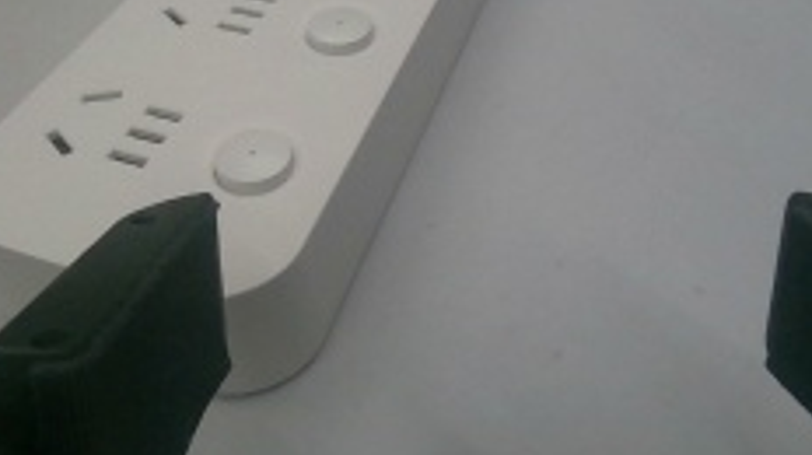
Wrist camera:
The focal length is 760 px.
Question: Is the round button at column 257, row 155 closer to the image's right edge than to its left edge?
Answer: no

Question: If the power strip were pushed directly toward the centre of the photo, which way would it move in the image, left or right?
Answer: right

